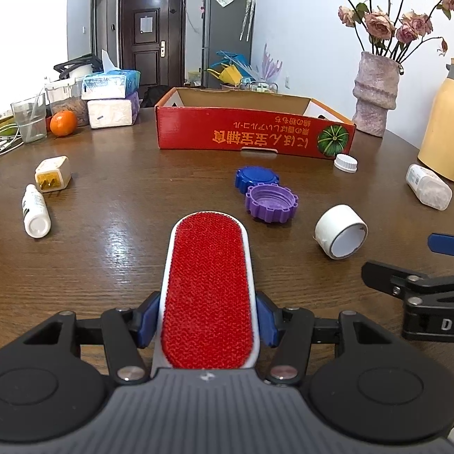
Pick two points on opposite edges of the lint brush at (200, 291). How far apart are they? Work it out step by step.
Real size ≈ 5.2 cm
Edge pixels: (160, 294), (254, 287)
Apparent size = sqrt((254 - 160)^2 + (294 - 287)^2) = 94 px
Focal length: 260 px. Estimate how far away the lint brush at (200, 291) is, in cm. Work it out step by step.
Distance = focal length * real size / apparent size = 260 * 5.2 / 94 = 14.4 cm
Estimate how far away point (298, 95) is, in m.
1.59
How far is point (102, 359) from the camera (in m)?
0.14
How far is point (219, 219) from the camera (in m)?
0.19
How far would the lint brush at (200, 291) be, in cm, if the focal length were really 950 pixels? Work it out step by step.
Distance = focal length * real size / apparent size = 950 * 5.2 / 94 = 52.6 cm
